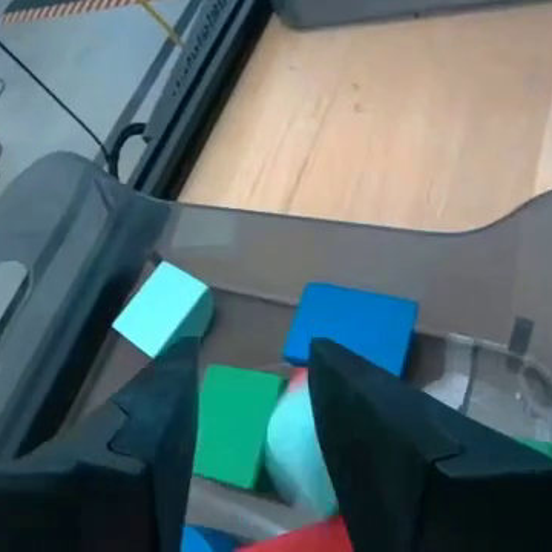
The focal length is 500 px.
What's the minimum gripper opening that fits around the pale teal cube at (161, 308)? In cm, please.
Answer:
The pale teal cube at (161, 308) measures 3.1 centimeters across.
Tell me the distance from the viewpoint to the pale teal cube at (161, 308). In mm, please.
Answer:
The estimated depth of the pale teal cube at (161, 308) from the camera is 203 millimeters.
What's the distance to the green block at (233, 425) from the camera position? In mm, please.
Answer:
From the viewpoint of this photo, the green block at (233, 425) is 164 millimeters away.
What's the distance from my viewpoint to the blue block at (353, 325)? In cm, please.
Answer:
Relative to the camera, the blue block at (353, 325) sits at a depth of 16.1 centimeters.
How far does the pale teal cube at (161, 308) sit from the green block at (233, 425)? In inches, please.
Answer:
The real-world distance between the green block at (233, 425) and the pale teal cube at (161, 308) is approximately 2.4 inches.
